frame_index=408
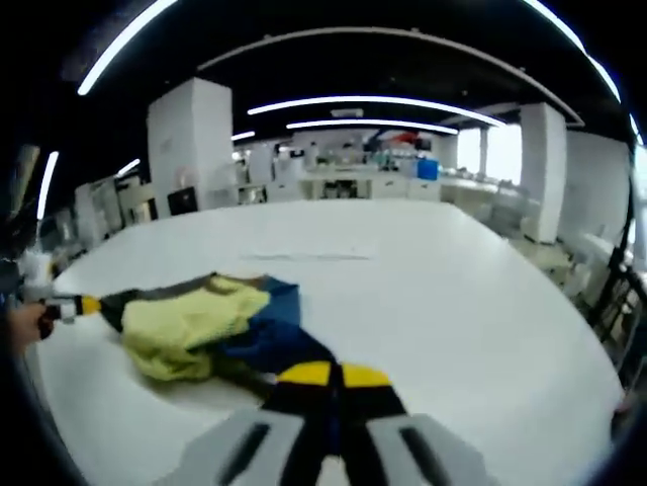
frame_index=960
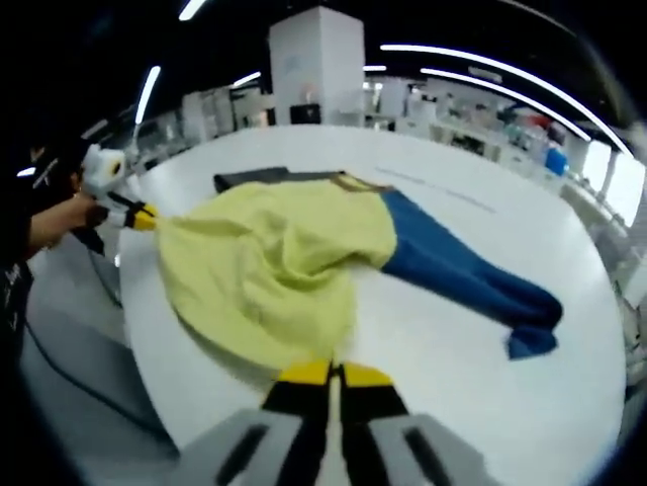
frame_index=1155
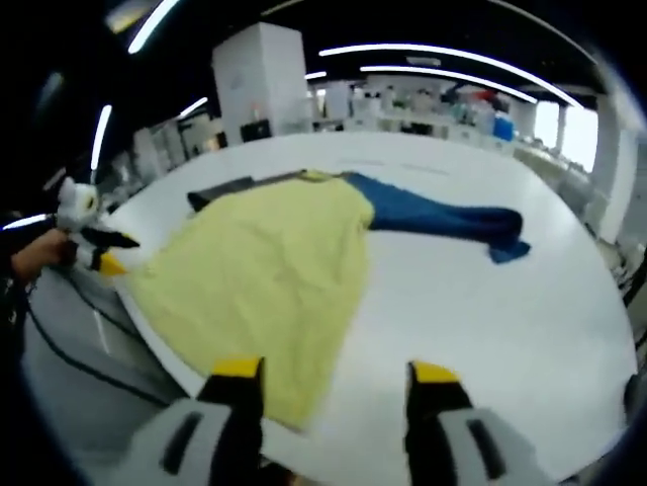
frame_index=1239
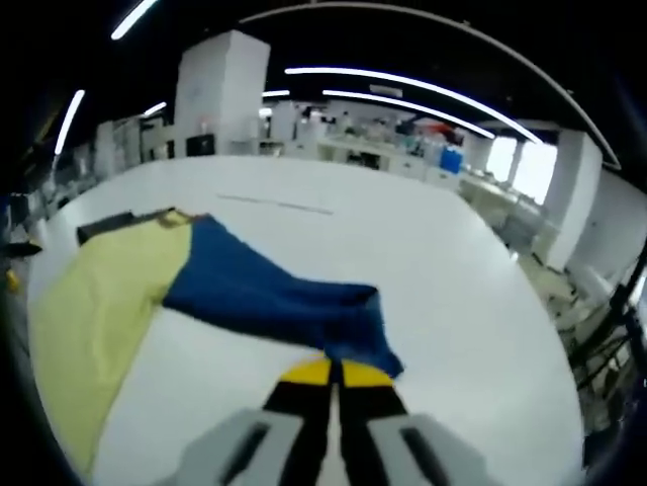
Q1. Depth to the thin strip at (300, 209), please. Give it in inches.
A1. Along the camera's viewing axis, the thin strip at (300, 209) is 16.4 inches out.

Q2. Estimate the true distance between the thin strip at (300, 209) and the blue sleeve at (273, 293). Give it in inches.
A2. Between the thin strip at (300, 209) and the blue sleeve at (273, 293), the distance is 9.9 inches.

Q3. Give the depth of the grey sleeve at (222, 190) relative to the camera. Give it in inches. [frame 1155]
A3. Relative to the camera, the grey sleeve at (222, 190) sits at a depth of 16.4 inches.

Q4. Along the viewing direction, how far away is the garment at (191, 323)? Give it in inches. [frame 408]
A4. Judging by eye, the garment at (191, 323) is 7.1 inches from the camera.

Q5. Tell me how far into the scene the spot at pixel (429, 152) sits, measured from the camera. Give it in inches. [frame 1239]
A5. The spot at pixel (429, 152) has a depth from the camera of 89.9 inches.

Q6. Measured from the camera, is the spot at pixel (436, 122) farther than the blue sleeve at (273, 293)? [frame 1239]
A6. yes

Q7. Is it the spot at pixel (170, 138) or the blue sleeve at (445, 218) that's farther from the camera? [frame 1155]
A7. Of the spot at pixel (170, 138) and the blue sleeve at (445, 218), the one with the larger depth is the spot at pixel (170, 138).

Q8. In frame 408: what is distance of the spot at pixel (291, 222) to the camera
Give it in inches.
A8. Judging by eye, the spot at pixel (291, 222) is 27.3 inches from the camera.

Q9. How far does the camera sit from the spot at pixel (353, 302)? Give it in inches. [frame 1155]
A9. Measured from the camera, the spot at pixel (353, 302) is 7.4 inches away.

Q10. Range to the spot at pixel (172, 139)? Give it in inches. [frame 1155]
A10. Relative to the camera, the spot at pixel (172, 139) sits at a depth of 147.9 inches.

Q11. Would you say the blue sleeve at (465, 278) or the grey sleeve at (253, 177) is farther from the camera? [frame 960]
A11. Between the blue sleeve at (465, 278) and the grey sleeve at (253, 177), the object deeper in the scene is the grey sleeve.

